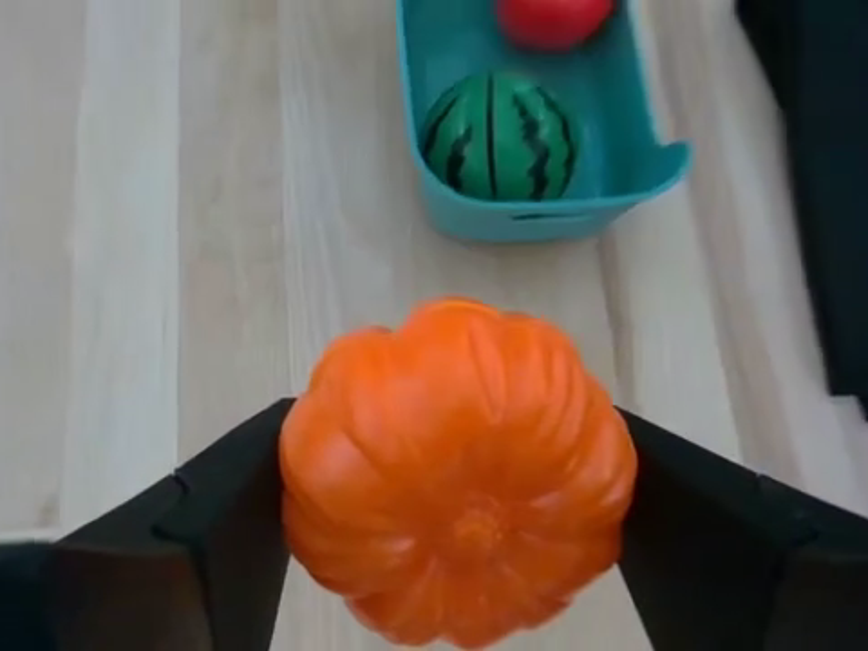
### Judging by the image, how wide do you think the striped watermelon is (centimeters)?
5.7 centimetres

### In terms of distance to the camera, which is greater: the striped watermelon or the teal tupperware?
The teal tupperware

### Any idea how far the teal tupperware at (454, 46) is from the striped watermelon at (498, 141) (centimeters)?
10.2 centimetres

